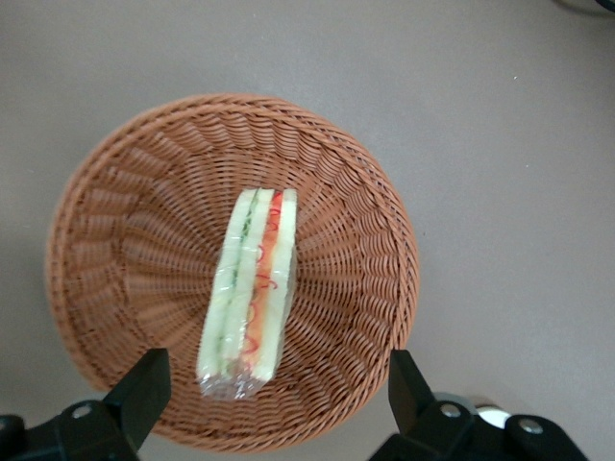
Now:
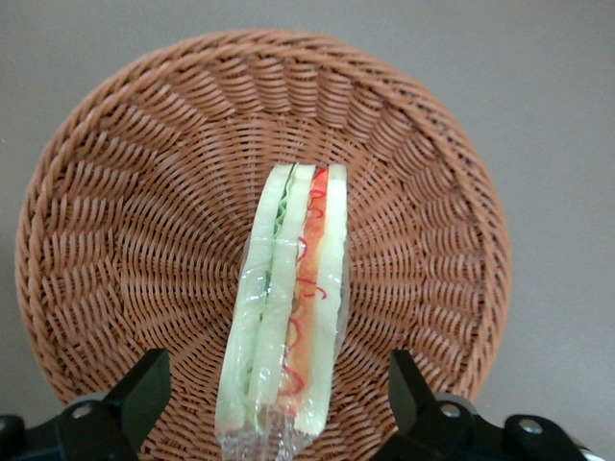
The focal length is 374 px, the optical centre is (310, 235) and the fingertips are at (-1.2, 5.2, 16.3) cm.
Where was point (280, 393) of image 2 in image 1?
[242, 352]
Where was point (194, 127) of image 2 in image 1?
[181, 160]
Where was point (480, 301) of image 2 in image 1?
[398, 290]
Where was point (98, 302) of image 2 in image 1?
[107, 296]
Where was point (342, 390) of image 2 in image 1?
[302, 363]
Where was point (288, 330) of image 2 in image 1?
[249, 311]
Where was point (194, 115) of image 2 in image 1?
[181, 152]
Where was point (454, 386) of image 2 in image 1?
[380, 355]
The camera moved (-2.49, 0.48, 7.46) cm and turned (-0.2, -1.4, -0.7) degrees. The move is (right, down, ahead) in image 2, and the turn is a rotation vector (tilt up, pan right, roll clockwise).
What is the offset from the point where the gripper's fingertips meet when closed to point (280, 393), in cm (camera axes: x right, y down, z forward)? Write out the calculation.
Same point in image 1: (242, 352)
Lens distortion: small
With the camera's turn undone = (242, 352) rotated by (0.2, 1.4, 0.7) degrees = (250, 349)
Disparity in y = 349 - 393 = -44 px
Pixels from centre = 349 - 235 = 114 px
Depth = (focal length * move down - pixels from centre * move ahead) / disparity = (374 * 0.48 - 114 * 7.46) / (-44) = (179.52 - 850.44) / (-44) = -670.92 / (-44) = 15.2 cm
Right of the camera = (x - centre x) * depth / focal length = (280 - 310) * 15.2 / 374 = -1.2 cm
Down from the camera = (y - centre y) * depth / focal length = (393 - 235) * 15.2 / 374 = 6.4 cm
From the fingertips = (right, down, depth) - fingertips = (-1.2, 6.4, 15.2) - (-1.2, 5.2, 16.3) = (0.0, 1.2, -1.1) cm
Between the fingers? maybe
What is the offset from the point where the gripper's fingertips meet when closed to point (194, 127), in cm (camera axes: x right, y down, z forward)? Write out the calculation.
Same point in image 1: (181, 160)
Lens distortion: small
With the camera's turn undone = (181, 160) rotated by (0.2, 1.4, 0.7) degrees = (192, 158)
Disparity in y = 158 - 127 = 31 px
Pixels from centre = 158 - 235 = -77 px
Depth = (focal length * move down - pixels from centre * move ahead) / disparity = (374 * 0.48 - (-77) * 7.46) / 31 = (179.52 - (-574.42)) / 31 = 753.94 / 31 = 24.3 cm
Right of the camera = (x - centre x) * depth / focal length = (194 - 310) * 24.3 / 374 = -7.5 cm
Down from the camera = (y - centre y) * depth / focal length = (127 - 235) * 24.3 / 374 = -7.0 cm
From the fingertips = (right, down, depth) - fingertips = (-7.5, -7.0, 24.3) - (-1.2, 5.2, 16.3) = (-6.3, -12.2, 8.0) cm
Between the fingers? no
